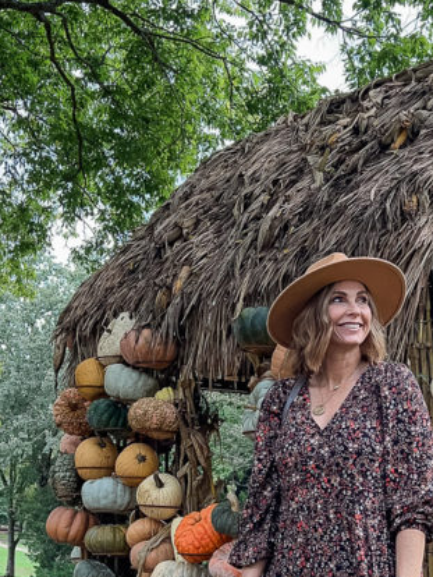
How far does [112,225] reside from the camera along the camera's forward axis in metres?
10.7

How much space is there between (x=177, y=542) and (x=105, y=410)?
1015mm

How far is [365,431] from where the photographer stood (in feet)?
9.11

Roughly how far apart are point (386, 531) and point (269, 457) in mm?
463

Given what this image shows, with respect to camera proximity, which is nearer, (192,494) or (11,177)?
(192,494)

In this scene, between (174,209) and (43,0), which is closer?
(174,209)

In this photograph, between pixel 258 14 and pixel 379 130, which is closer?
pixel 379 130

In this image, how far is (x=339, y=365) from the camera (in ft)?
9.69

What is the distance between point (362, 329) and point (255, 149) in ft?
12.0

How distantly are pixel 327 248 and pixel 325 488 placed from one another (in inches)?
83.2

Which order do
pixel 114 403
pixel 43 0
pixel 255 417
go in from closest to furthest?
1. pixel 255 417
2. pixel 114 403
3. pixel 43 0

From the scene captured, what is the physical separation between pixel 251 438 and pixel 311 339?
1964mm

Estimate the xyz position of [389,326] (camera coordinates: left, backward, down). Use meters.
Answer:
(-0.78, -4.35, 0.17)

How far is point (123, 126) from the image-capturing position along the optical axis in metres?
10.2

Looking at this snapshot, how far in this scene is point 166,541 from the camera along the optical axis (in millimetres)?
5291

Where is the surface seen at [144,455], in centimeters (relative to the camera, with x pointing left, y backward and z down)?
(42, -557, 96)

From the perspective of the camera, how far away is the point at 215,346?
5.22 m

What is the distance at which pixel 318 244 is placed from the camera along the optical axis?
191 inches

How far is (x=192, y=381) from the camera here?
5.54m

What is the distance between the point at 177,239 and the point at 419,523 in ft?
12.2

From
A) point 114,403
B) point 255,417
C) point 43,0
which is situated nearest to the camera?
point 255,417

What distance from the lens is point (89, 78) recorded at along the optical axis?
10.6 meters

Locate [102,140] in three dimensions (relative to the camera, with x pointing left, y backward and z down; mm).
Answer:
(1143, -10189, -1480)
